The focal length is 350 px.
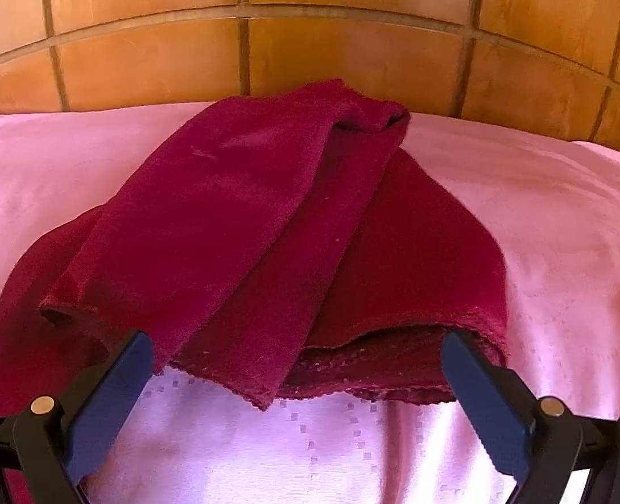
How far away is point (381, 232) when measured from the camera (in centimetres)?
24.8

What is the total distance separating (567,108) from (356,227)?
0.682 metres

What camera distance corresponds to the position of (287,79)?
56.7 centimetres

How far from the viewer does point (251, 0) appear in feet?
1.505

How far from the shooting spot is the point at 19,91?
0.529 meters

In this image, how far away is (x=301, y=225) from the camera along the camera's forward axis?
0.243m

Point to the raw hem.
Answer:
(352, 366)

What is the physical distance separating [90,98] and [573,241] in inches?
34.09

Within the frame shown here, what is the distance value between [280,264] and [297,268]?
0.010m

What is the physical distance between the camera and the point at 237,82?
1.883ft

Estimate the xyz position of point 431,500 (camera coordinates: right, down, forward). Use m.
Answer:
(0.079, 0.159, 0.174)

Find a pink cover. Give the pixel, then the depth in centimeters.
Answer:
(580,223), 37.3 centimeters

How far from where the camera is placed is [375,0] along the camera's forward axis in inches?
18.00

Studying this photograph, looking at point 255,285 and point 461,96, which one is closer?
point 255,285

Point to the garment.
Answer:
(238, 223)

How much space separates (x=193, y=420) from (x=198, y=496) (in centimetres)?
5.3

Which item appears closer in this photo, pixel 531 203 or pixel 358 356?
pixel 358 356

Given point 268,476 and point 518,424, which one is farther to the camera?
point 268,476

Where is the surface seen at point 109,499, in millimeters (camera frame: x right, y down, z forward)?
(-125, 161, 156)

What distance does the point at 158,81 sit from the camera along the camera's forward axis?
1.842 ft
